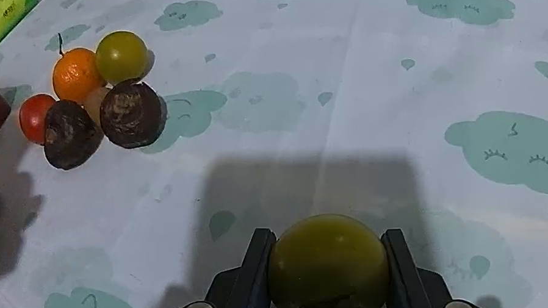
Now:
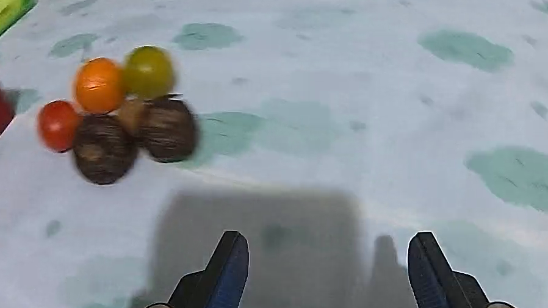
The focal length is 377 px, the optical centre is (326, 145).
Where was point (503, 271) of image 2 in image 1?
[479, 269]
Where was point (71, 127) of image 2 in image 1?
[44, 119]
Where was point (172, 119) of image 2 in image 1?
[131, 103]
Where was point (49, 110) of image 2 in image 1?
[30, 103]
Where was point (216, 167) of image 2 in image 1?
[174, 149]
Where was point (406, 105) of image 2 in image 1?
[383, 70]
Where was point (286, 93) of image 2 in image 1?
[255, 66]
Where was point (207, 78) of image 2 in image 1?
[180, 57]
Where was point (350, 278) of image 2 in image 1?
hidden
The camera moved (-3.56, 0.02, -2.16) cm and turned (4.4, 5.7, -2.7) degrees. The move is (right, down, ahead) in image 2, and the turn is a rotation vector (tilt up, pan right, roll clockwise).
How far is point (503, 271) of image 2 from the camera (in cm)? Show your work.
Same point in image 1: (479, 269)
Lens distortion: too large to triangulate
Depth by eye ≈ 14.1 cm
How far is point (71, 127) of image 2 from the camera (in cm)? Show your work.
Same point in image 1: (44, 119)
Lens distortion: too large to triangulate
Depth by eye ≈ 19.5 cm
